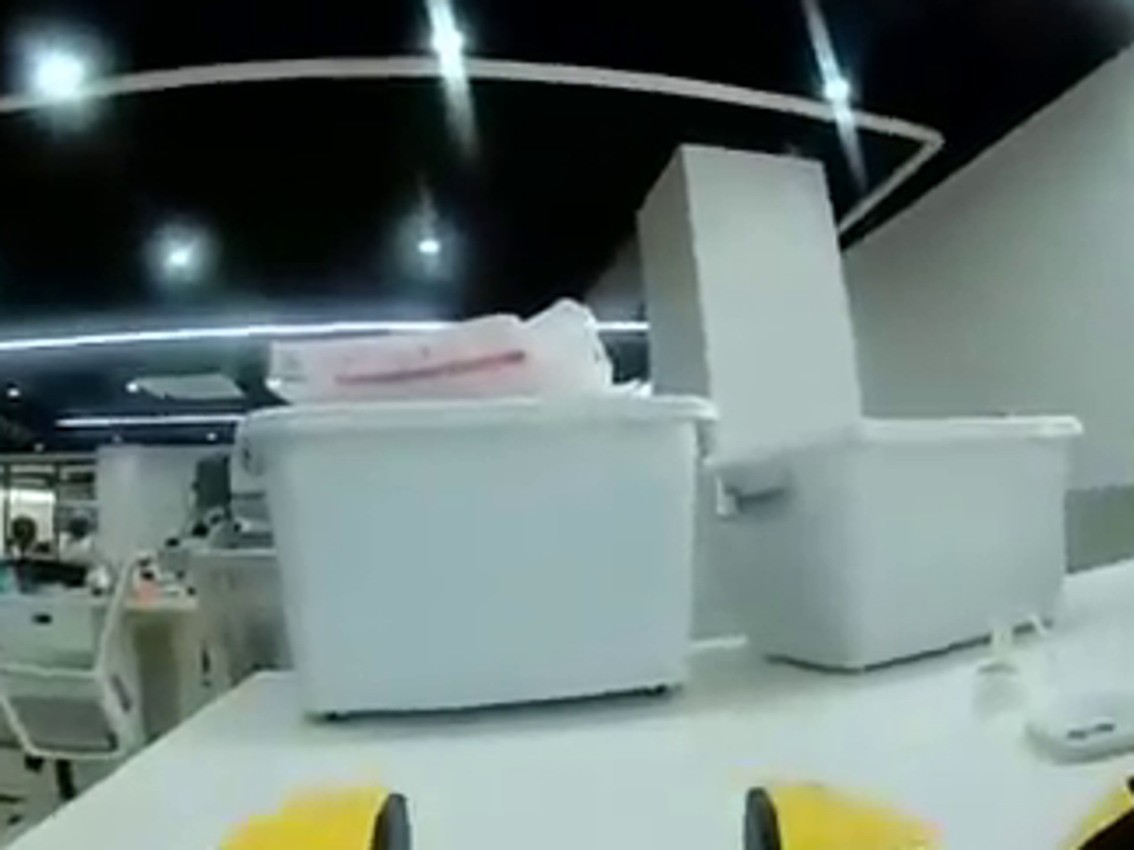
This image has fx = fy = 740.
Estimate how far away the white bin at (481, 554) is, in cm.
67.0
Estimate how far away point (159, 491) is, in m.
5.365
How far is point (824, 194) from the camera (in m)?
3.276
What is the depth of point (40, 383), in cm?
477.8
